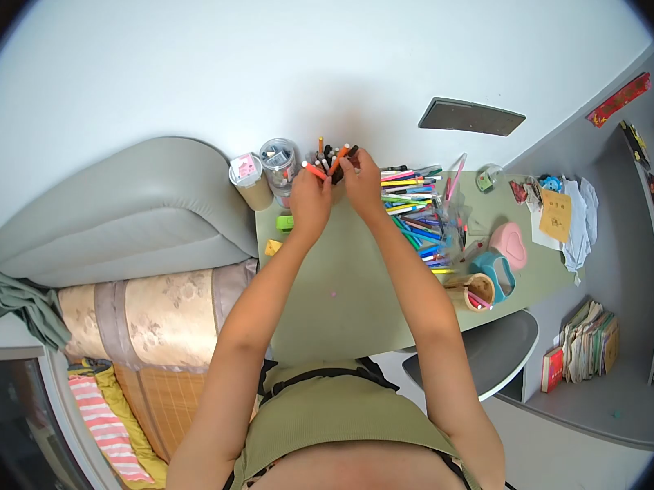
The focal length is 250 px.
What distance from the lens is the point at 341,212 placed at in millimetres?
605

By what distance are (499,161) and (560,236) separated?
384 mm

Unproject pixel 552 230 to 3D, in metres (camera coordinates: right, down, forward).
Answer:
(0.798, -0.053, 0.618)

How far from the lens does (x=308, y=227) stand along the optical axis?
0.408 m

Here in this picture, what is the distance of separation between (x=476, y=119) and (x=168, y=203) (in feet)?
1.954

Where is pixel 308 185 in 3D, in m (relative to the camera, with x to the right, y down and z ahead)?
(-0.031, -0.100, 0.416)

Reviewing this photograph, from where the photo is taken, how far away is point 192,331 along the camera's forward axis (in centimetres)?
71.9

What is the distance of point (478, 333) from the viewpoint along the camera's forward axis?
0.665m

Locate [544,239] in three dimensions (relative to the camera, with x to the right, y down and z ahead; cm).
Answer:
(76.4, -2.2, 63.4)

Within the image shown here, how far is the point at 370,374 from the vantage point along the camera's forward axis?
438 mm

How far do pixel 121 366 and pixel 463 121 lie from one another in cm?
149.6

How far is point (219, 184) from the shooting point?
418 millimetres

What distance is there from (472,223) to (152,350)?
1156 millimetres

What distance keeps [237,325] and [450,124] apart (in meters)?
0.517

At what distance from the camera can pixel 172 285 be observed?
0.745 meters

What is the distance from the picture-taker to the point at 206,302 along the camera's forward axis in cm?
73.8

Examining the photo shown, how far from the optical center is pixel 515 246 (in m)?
0.544

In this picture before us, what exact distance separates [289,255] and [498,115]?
0.504 meters

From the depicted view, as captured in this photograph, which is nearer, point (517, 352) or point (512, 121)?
point (512, 121)
